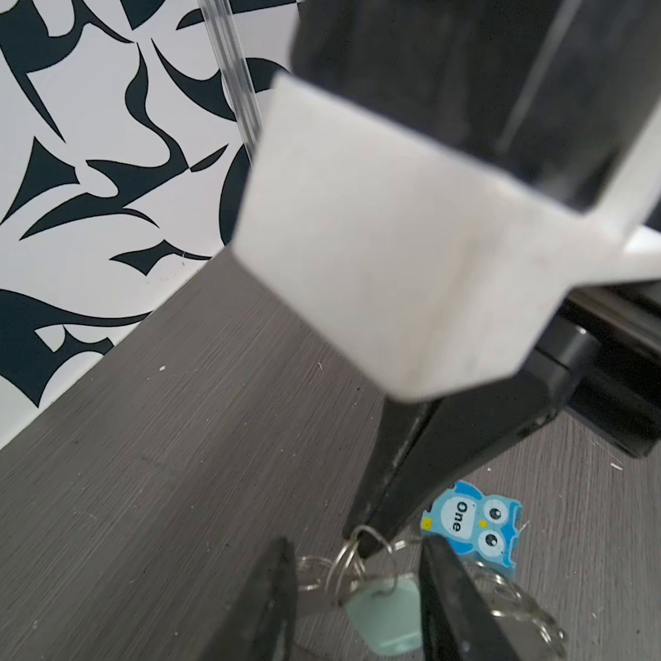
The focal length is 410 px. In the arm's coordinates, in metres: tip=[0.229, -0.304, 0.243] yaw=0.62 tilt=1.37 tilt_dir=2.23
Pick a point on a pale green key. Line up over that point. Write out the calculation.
Pale green key: pixel (373, 599)
Spot straight below the gripper: (349, 564)
Offset right in the picture ≈ 0.001 m
Offset up in the picture ≈ 0.004 m
Picture right, in the arm's axes = (cos(yaw), sin(yaw)) = (cos(0.62), sin(0.62)) = (0.814, 0.581)
Picture up, in the arm's axes = (-sin(yaw), cos(yaw)) = (-0.581, 0.814)
Move = offset right · picture right + offset up · picture up = 0.001 · (0.814, 0.581) + 0.004 · (-0.581, 0.814) = (-0.002, 0.004) m
New position = tip + move = (0.229, -0.304) + (-0.002, 0.004) = (0.227, -0.300) m
Distance to move = √((-0.002)² + 0.004²) = 0.004 m
Lined up before the move (within 0.02 m)? 0.004 < 0.02, so yes
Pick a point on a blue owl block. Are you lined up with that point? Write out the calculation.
Blue owl block: pixel (478, 520)
Spot straight below the gripper: (349, 564)
Offset right in the picture ≈ 0.058 m
Offset up in the picture ≈ 0.111 m
Picture right, in the arm's axes = (cos(yaw), sin(yaw)) = (cos(0.62), sin(0.62)) = (0.814, 0.581)
Picture up, in the arm's axes = (-sin(yaw), cos(yaw)) = (-0.581, 0.814)
Move = offset right · picture right + offset up · picture up = 0.058 · (0.814, 0.581) + 0.111 · (-0.581, 0.814) = (-0.017, 0.124) m
New position = tip + move = (0.229, -0.304) + (-0.017, 0.124) = (0.212, -0.180) m
Distance to move = √((-0.017)² + 0.124²) = 0.125 m
Lined up (within 0.02 m)? 0.125 ≥ 0.02, so no
